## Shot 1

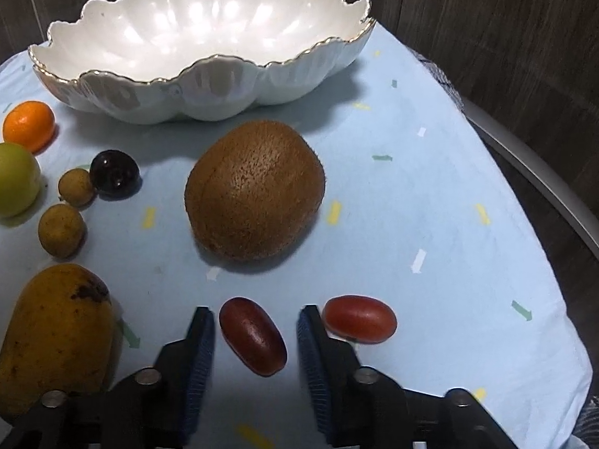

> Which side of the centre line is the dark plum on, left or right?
left
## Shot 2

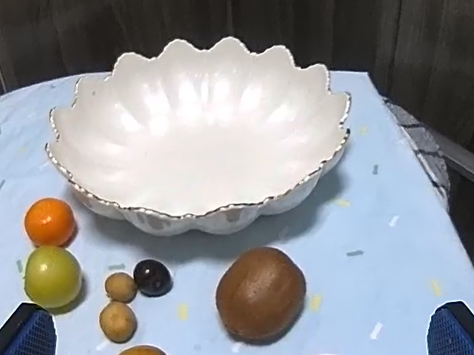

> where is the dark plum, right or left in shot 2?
left
